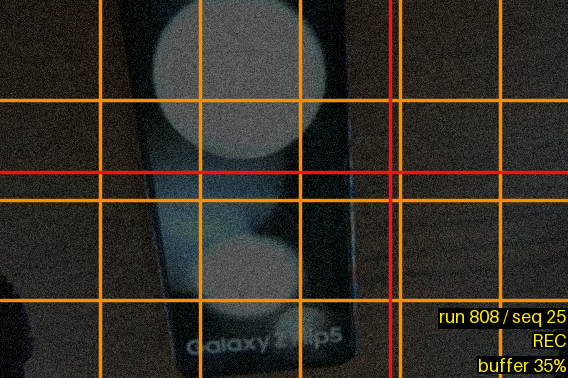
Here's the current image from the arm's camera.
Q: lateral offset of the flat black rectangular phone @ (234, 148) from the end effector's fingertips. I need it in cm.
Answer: 2.4 centimeters left
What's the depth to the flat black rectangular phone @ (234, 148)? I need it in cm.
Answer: 19.9 centimeters
